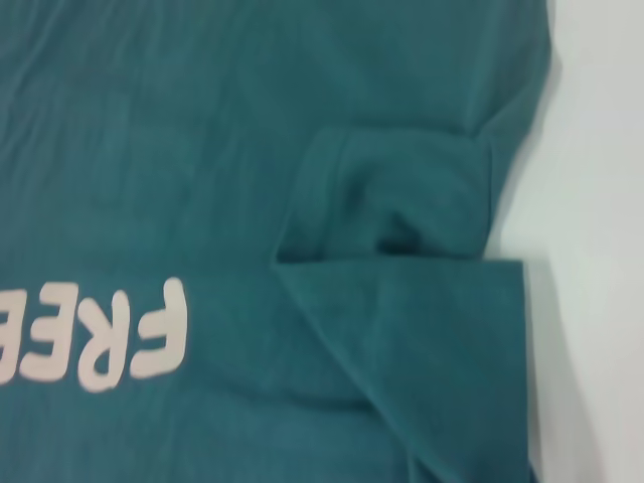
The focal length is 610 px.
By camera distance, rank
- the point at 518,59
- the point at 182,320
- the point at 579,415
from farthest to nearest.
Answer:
the point at 182,320, the point at 518,59, the point at 579,415

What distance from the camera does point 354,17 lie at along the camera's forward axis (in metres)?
0.320

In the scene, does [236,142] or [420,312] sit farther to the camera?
[236,142]

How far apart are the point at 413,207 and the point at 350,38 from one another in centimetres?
10.4

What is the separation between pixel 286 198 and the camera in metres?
0.305

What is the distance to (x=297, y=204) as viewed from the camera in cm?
30.1

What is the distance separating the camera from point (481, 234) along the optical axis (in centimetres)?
25.6

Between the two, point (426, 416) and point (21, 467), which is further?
point (21, 467)

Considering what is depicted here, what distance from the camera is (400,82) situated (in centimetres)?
29.6

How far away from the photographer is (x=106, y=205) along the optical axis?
1.173 ft

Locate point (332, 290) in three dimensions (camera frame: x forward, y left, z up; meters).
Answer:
(0.274, -0.002, -0.021)

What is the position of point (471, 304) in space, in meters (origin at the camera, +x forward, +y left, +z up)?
(0.249, -0.058, -0.024)

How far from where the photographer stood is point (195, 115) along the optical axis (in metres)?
0.347

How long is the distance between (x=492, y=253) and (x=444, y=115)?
0.224ft

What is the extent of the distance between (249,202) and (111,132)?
11.8 cm

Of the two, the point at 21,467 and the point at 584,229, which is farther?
the point at 21,467

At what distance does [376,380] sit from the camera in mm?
250

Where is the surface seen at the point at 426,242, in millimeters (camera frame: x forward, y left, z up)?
(264, -43, 1)

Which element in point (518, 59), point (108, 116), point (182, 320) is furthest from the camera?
point (108, 116)

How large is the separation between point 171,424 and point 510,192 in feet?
0.630

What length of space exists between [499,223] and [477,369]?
63 mm

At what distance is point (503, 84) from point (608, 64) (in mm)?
42

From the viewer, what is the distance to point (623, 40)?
0.259 meters
